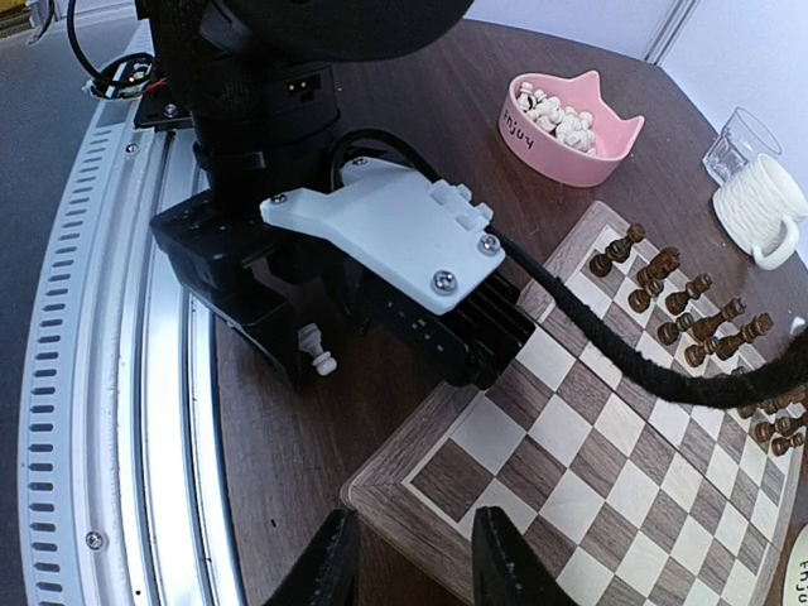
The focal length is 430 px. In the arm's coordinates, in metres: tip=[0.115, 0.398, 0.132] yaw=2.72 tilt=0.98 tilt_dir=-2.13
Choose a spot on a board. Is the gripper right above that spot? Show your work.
Board: pixel (647, 499)
Spot straight below the gripper: (372, 533)
Gap right in the picture ~ 0.156 m
Gap up in the picture ~ 0.006 m
Picture right, in the arm's axes = (cos(yaw), sin(yaw)) = (cos(2.72), sin(2.72)) = (-0.912, 0.409)
Picture up, in the arm's axes = (-sin(yaw), cos(yaw)) = (-0.409, -0.912)
Move = gap right * picture right + gap up * picture up = 0.156 * (-0.912, 0.409) + 0.006 * (-0.409, -0.912) = (-0.145, 0.058) m
New position = tip + move = (0.115, 0.398) + (-0.145, 0.058) = (-0.030, 0.456) m
Distance to move = sqrt((-0.145)**2 + 0.058**2) = 0.156 m
Lined up (within 0.02 m)? 0.156 >= 0.02, so no
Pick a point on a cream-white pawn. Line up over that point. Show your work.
Cream-white pawn: pixel (309, 335)
Spot straight below the gripper: (372, 533)
Gap right in the picture ~ -0.036 m
Gap up in the picture ~ 0.102 m
Picture right, in the arm's axes = (cos(yaw), sin(yaw)) = (cos(2.72), sin(2.72)) = (-0.912, 0.409)
Picture up, in the arm's axes = (-sin(yaw), cos(yaw)) = (-0.409, -0.912)
Move = gap right * picture right + gap up * picture up = -0.036 * (-0.912, 0.409) + 0.102 * (-0.409, -0.912) = (-0.009, -0.108) m
New position = tip + move = (0.115, 0.398) + (-0.009, -0.108) = (0.106, 0.290) m
Distance to move = sqrt((-0.009)**2 + (-0.108)**2) = 0.108 m
Lined up before the move (within 0.02 m)? 0.108 >= 0.02, so no
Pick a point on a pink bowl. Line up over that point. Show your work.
Pink bowl: pixel (537, 148)
Spot straight below the gripper: (372, 533)
Gap right in the picture ~ 0.127 m
Gap up in the picture ~ 0.283 m
Picture right, in the arm's axes = (cos(yaw), sin(yaw)) = (cos(2.72), sin(2.72)) = (-0.912, 0.409)
Picture up, in the arm's axes = (-sin(yaw), cos(yaw)) = (-0.409, -0.912)
Move = gap right * picture right + gap up * picture up = 0.127 * (-0.912, 0.409) + 0.283 * (-0.409, -0.912) = (-0.232, -0.206) m
New position = tip + move = (0.115, 0.398) + (-0.232, -0.206) = (-0.117, 0.192) m
Distance to move = sqrt((-0.232)**2 + (-0.206)**2) = 0.310 m
Lined up before the move (within 0.02 m)? 0.310 >= 0.02, so no
